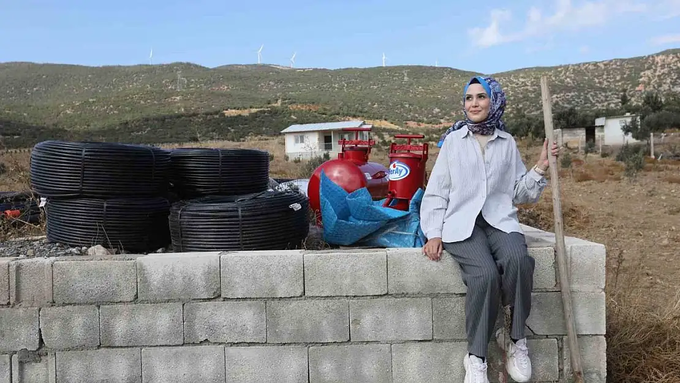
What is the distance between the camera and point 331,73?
252 feet

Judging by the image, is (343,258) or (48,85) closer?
(343,258)

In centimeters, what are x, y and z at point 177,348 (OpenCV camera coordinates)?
(-103, 100, 335)

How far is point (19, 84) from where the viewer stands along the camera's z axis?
72.3 m

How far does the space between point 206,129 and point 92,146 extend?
4270 cm

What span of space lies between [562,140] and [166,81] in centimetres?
5569

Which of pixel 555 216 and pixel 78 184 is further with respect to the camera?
pixel 78 184

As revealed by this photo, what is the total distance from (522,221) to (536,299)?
5.09m

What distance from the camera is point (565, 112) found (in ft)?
113

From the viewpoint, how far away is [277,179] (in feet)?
25.5

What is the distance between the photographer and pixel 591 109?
46.3 metres

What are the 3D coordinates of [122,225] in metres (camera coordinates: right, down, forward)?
(-1.63, 0.26, 3.94)

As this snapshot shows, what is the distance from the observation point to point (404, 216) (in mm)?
3734

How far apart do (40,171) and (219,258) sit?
69.1 inches

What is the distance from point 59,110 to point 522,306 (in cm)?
6146

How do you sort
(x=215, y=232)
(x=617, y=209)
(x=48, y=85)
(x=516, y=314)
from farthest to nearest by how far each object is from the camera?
(x=48, y=85) > (x=617, y=209) > (x=215, y=232) > (x=516, y=314)

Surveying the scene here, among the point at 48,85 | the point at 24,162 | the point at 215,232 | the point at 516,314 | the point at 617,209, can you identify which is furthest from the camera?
the point at 48,85

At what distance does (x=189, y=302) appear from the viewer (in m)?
3.33

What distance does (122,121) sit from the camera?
4919cm

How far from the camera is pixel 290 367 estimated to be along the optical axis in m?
3.36

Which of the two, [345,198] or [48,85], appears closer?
[345,198]

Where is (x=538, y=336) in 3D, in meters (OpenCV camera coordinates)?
(1.26, 0.92, 3.36)

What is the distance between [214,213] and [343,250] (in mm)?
1011
